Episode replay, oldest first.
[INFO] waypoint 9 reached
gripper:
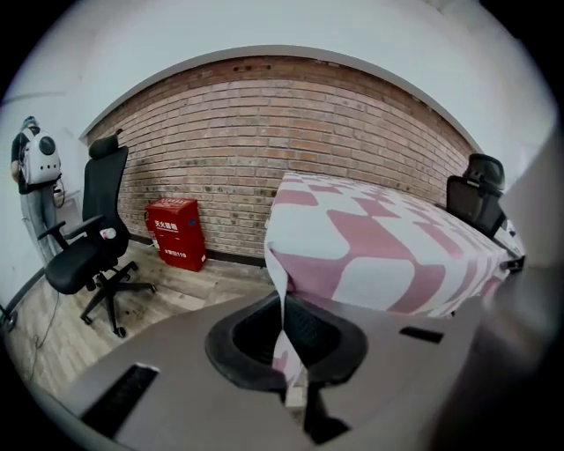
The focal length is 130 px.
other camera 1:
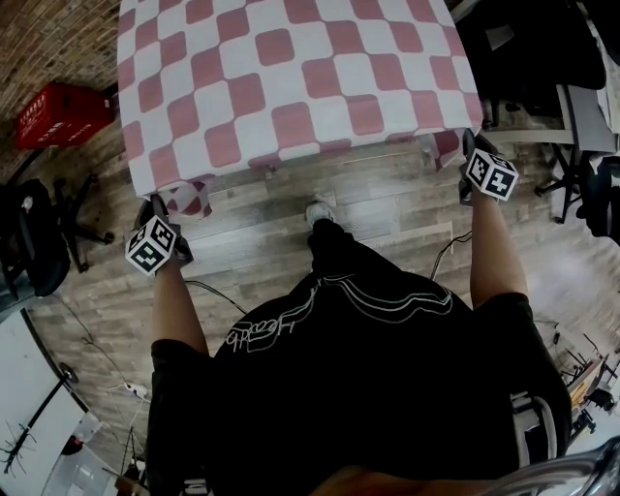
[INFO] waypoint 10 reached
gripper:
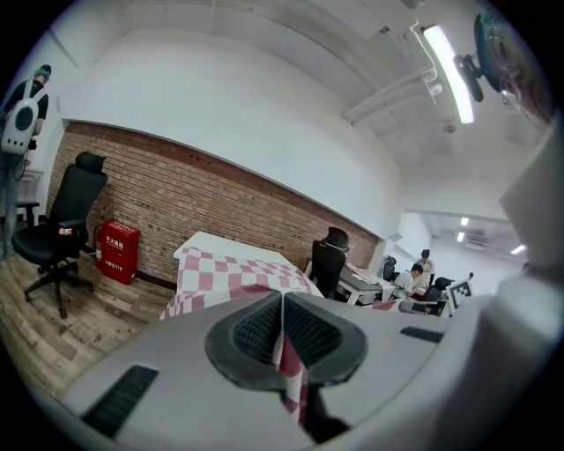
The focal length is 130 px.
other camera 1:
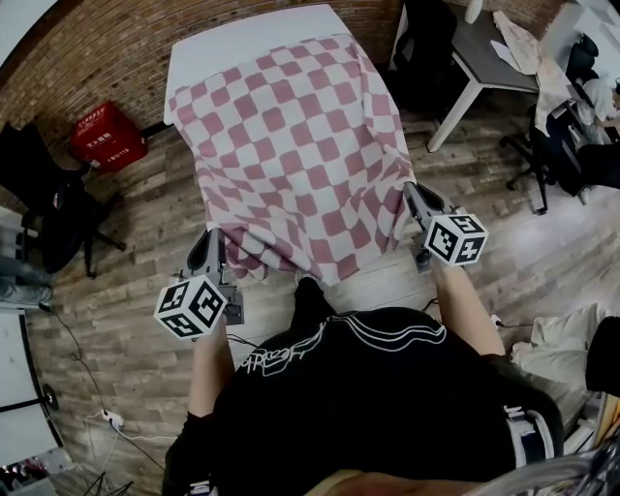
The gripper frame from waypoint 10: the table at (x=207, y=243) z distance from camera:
81.9 centimetres
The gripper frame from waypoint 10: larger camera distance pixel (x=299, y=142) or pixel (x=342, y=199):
Pixel (x=342, y=199)
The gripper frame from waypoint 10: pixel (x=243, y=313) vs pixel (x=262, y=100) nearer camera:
Pixel (x=243, y=313)
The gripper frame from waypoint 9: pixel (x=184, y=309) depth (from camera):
65.1 centimetres
